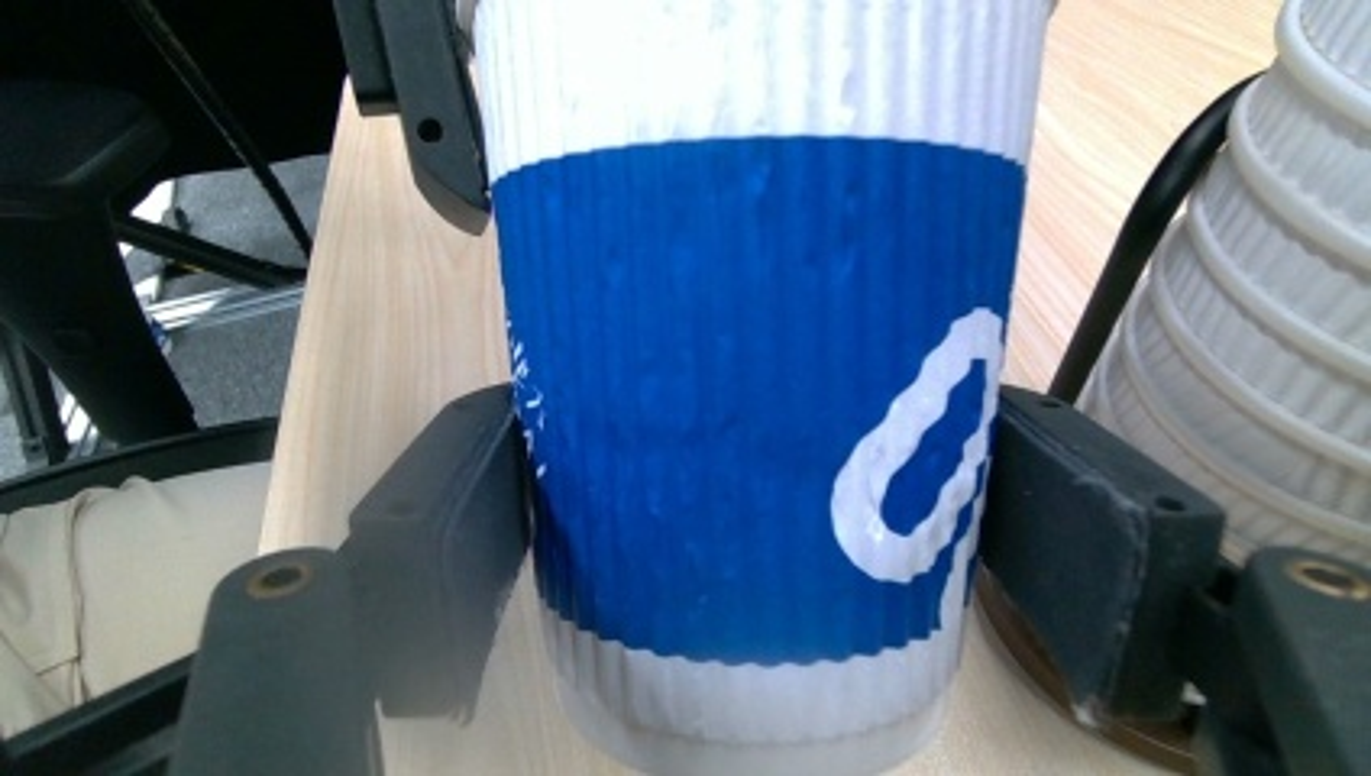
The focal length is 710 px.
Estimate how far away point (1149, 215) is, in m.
0.124
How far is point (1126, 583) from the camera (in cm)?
6.6
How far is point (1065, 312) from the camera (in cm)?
27.0
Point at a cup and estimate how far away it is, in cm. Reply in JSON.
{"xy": [758, 153], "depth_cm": 6.0}
